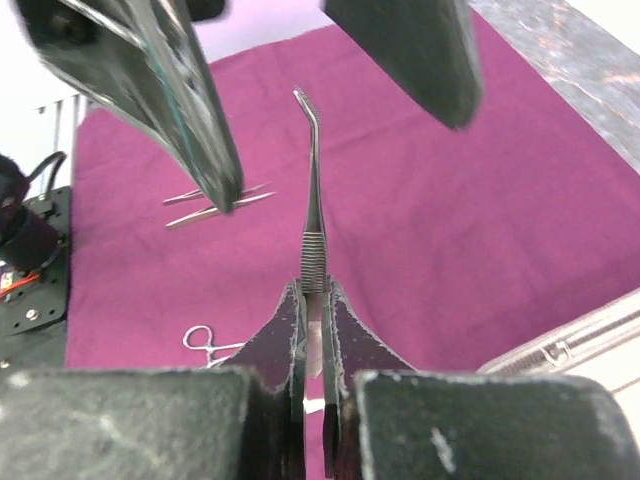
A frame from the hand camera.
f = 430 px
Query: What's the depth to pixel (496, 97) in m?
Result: 0.515 metres
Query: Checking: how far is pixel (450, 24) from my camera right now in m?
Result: 0.110 metres
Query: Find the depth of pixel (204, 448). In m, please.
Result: 0.030 metres
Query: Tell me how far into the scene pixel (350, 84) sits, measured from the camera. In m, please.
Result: 0.576 metres
